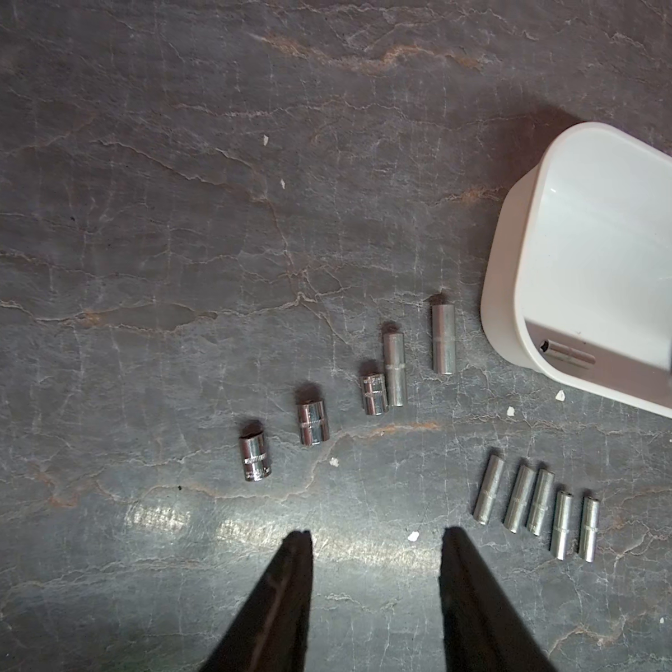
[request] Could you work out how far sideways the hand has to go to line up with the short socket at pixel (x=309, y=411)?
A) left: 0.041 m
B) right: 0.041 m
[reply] A)
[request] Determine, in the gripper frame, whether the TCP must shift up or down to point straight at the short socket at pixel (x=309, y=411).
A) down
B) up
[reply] A)
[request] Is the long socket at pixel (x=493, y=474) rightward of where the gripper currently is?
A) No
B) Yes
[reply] B)
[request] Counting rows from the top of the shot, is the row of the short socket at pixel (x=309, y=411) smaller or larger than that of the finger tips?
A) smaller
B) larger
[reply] A)
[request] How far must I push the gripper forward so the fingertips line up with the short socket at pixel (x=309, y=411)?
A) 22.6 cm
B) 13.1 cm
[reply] B)
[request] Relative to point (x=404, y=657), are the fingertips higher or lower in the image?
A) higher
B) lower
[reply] A)
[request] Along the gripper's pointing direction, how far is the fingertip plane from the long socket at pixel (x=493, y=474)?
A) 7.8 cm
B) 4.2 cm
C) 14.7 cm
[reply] C)
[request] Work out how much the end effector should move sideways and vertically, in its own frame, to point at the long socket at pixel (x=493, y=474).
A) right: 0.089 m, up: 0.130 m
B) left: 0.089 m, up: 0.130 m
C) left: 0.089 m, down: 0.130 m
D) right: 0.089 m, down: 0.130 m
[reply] D)
